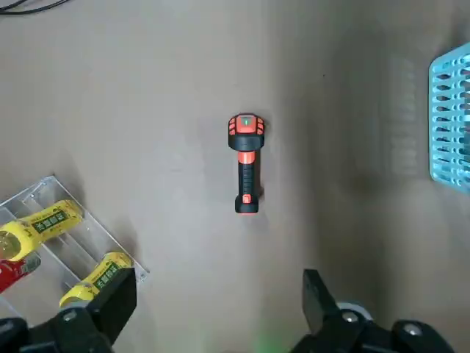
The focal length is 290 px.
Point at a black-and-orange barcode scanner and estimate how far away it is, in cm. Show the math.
Location: (245, 126)
Edges: (242, 212), (246, 113)
Span in pixels = √((246 − 242)² + (212 − 113)²) = 99 px
Actual span ≈ 19.2 cm
Depth = focal length × actual span / span in pixels = 290 × 19.2 / 99 = 56.2 cm
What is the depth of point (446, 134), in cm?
53.3
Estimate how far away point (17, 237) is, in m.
0.468
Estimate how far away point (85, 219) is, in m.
0.645
